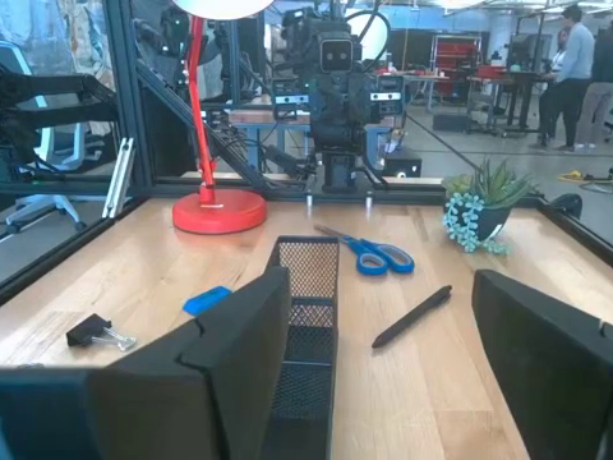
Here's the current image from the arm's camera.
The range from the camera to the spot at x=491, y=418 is 299 mm.
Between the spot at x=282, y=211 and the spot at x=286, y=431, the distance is 461 mm.
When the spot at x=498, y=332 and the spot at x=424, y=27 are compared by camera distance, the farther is the spot at x=424, y=27.
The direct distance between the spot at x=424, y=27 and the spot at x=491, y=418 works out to 4155 mm.
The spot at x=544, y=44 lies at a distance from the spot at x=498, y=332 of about 4478 mm.
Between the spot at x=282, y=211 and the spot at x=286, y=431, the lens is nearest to the spot at x=286, y=431.
